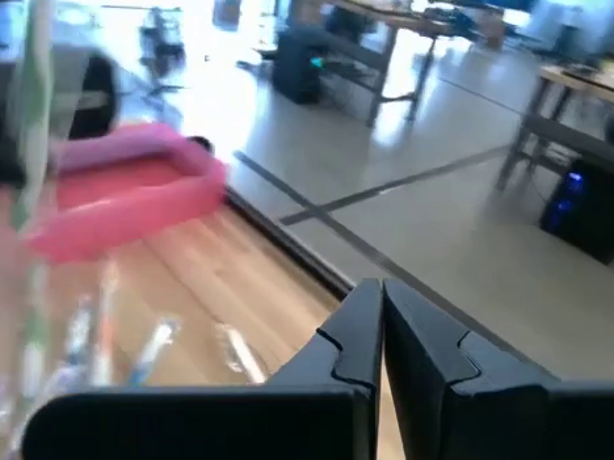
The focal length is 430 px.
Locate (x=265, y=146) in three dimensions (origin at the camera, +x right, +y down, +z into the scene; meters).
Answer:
(-0.262, -0.549, 2.824)

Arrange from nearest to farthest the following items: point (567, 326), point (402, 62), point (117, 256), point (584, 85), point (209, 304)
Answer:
point (209, 304), point (117, 256), point (567, 326), point (584, 85), point (402, 62)

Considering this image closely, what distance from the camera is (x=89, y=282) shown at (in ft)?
1.614

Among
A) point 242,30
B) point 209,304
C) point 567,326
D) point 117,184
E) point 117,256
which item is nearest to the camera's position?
point 209,304

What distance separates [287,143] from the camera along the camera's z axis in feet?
9.589

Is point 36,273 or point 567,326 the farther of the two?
point 567,326

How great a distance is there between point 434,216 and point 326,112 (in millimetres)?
1553

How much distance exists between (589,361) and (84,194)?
193.8 cm

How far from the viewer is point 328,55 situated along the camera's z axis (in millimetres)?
3524

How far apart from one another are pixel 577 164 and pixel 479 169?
82.8cm

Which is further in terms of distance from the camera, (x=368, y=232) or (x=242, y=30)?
(x=242, y=30)

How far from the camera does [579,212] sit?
2364 mm

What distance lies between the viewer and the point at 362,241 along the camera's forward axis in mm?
2111

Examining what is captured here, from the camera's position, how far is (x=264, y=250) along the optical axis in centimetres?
58.4

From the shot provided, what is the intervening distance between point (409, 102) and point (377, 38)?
658 mm

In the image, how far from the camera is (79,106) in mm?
298

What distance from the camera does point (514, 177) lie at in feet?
10.003

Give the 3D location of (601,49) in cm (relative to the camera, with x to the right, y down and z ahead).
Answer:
(205.1, -126.4, 274.5)

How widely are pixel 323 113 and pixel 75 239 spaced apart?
10.526 feet

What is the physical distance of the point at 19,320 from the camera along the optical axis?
43.7cm

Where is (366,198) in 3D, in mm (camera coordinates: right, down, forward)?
(353, -184, 2469)

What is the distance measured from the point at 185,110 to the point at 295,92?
93.0cm

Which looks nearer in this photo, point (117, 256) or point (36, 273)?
point (36, 273)
